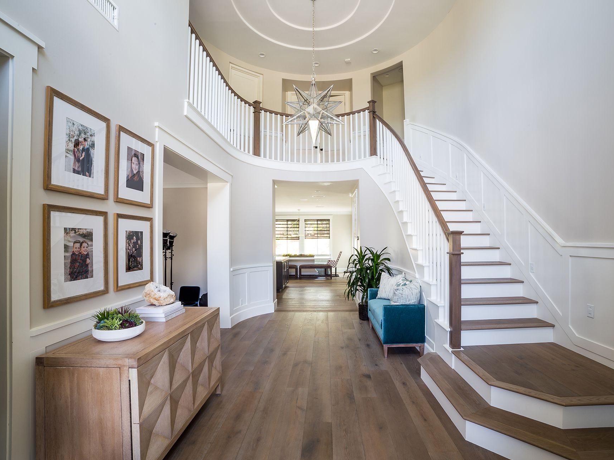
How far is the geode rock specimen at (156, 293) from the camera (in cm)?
210.9
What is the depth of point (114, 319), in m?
1.696
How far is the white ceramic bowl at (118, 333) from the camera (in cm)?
161.9
